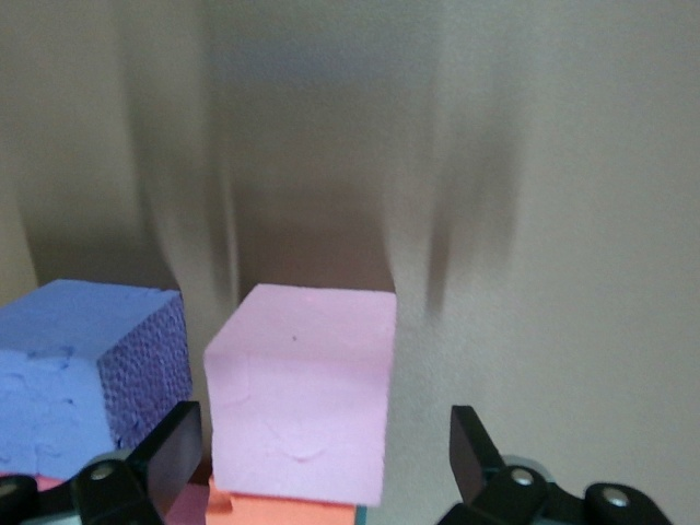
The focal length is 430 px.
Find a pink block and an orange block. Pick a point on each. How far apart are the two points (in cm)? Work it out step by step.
Pink block: at (298, 366), depth ≈ 13.3 cm
Orange block: at (230, 509), depth ≈ 16.0 cm
Gap across the image ≈ 6.8 cm
Depth gap = 16.0 − 13.3 = 2.7 cm
Straight-line distance = √(gap across the image² + depth gap²) = √(6.8² + 2.7²) = 7.3 cm
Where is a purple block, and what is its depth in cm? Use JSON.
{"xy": [95, 365], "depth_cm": 14.3}
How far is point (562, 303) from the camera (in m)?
0.182
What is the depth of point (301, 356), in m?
0.135
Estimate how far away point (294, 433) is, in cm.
14.0
